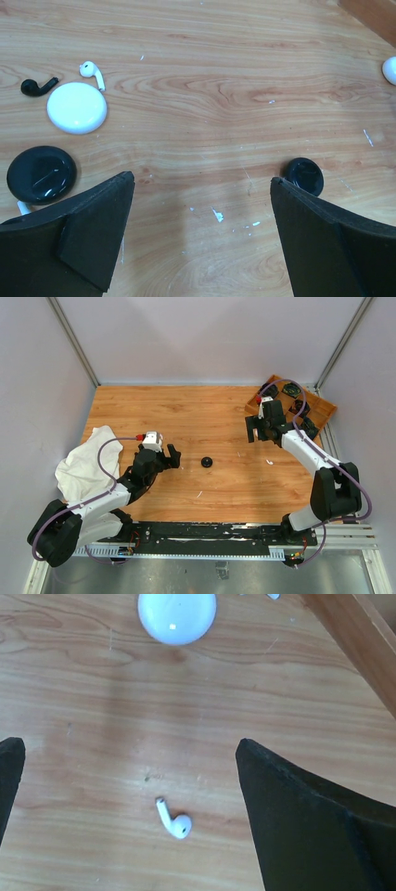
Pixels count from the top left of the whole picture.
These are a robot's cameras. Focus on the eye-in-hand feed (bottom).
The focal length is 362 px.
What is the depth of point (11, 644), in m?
0.235
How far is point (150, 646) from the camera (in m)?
0.243
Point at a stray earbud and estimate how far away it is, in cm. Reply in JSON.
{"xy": [174, 822], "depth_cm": 25.8}
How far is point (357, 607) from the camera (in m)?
0.205
